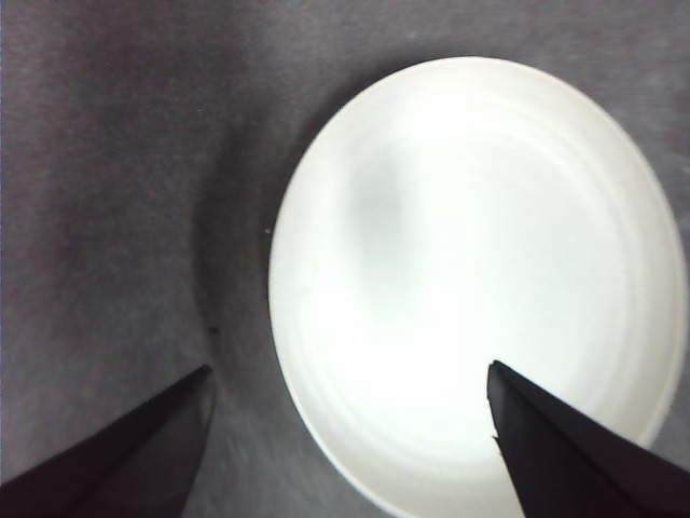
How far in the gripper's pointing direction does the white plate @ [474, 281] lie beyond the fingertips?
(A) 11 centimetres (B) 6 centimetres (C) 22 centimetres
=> (A)
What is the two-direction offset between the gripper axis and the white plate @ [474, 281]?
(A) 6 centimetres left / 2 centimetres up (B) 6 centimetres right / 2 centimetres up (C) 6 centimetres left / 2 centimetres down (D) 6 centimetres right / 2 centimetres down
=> (D)
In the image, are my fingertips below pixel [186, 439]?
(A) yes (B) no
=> (B)
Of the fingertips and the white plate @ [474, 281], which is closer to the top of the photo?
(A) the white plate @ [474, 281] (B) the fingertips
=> (A)
